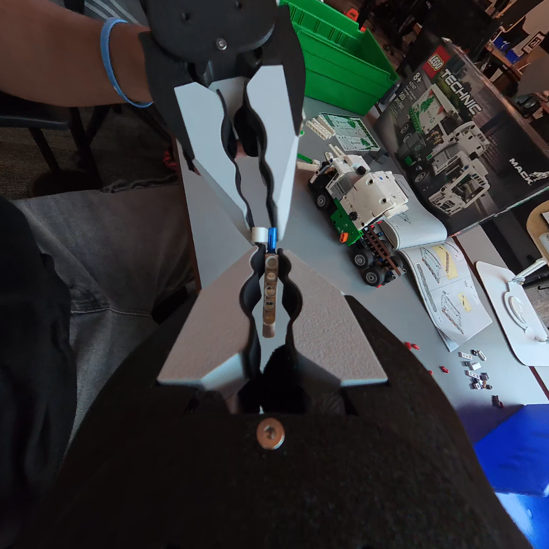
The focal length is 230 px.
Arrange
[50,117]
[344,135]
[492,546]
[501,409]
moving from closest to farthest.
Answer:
1. [492,546]
2. [50,117]
3. [501,409]
4. [344,135]

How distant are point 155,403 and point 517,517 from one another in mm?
502

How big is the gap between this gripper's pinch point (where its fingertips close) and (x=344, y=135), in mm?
520

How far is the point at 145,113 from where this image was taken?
3.459 feet

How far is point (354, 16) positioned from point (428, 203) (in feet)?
12.365

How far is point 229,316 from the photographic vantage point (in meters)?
0.085

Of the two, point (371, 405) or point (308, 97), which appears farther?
point (308, 97)

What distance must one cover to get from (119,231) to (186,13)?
340 mm

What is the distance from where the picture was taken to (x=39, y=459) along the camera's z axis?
21.4 centimetres

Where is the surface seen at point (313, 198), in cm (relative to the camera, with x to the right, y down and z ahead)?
(6.8, -13.2, 40.0)

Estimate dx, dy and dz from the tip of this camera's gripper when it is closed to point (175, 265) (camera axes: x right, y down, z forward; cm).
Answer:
(-17.7, 0.0, 26.1)

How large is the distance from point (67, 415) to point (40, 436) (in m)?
0.025

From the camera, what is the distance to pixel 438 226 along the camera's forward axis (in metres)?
0.490

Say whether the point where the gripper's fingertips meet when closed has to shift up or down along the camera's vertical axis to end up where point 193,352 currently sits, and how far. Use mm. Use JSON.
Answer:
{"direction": "down", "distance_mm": 39}

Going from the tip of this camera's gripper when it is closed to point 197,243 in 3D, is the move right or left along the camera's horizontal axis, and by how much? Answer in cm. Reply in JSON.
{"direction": "left", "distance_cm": 9.2}

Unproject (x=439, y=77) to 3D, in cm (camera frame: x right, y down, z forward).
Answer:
(34.1, -40.6, 47.4)

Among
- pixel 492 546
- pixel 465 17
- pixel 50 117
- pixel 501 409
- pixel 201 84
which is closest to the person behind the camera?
pixel 492 546

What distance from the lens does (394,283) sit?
0.391 m

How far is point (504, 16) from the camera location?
3355mm

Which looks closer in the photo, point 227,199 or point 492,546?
point 492,546

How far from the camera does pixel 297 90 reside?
13.8 centimetres

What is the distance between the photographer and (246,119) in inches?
6.31

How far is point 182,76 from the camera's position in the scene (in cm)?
13.3

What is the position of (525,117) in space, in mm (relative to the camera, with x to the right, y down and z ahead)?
(4156, -2603, 3815)

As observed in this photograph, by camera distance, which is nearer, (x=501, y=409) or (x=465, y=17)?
(x=501, y=409)

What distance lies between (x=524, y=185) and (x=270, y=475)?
1.955 feet

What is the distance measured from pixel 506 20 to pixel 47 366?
610.0 centimetres
